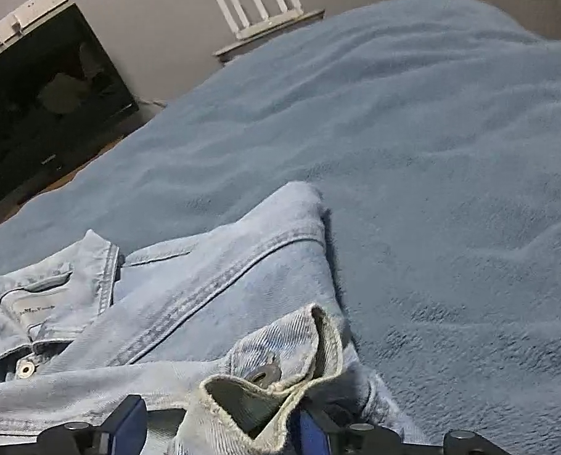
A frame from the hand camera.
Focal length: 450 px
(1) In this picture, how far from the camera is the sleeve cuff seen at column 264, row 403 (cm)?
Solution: 13.6
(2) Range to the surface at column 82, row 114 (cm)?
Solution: 152.6
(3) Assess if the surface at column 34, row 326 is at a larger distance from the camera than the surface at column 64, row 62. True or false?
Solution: False.
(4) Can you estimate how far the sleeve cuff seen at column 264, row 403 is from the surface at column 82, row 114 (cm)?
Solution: 163.9
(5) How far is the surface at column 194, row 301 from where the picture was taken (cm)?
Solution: 29.3
